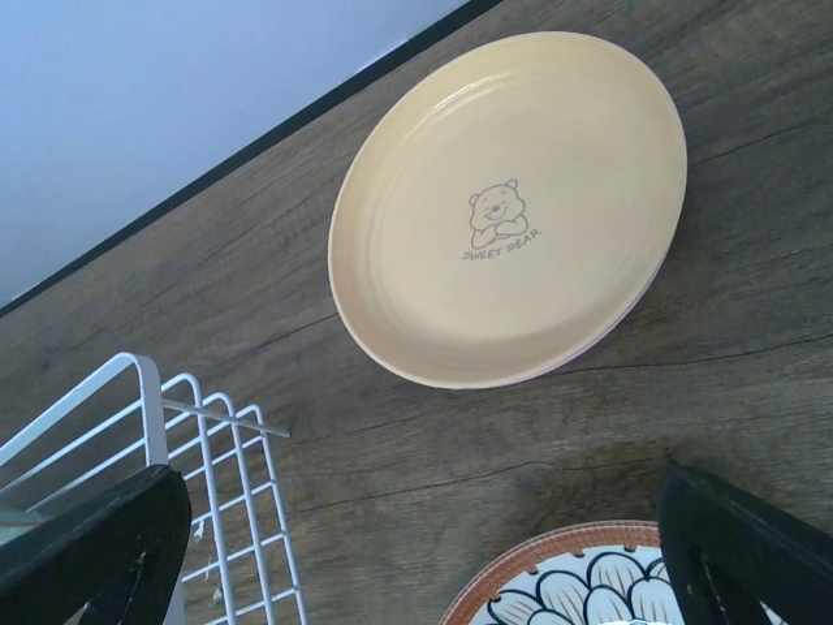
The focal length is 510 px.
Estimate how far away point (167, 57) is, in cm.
37.9
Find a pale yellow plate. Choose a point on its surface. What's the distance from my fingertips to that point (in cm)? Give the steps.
Where the fingertips would meet: at (422, 495), depth ≈ 9.5 cm
Pale yellow plate: at (508, 214), depth ≈ 28.0 cm
Forward = object depth − fingertip depth = 28.0 − 9.5 = 18.5 cm
Right of the fingertips ≈ 5.0 cm
Down from the fingertips ≈ -8.9 cm
Distance = √(forward² + right² + down²) = √(18.5² + 5.0² + (-8.9)²) = 21.1 cm
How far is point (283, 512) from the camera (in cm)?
29.8
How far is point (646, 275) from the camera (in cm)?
20.9
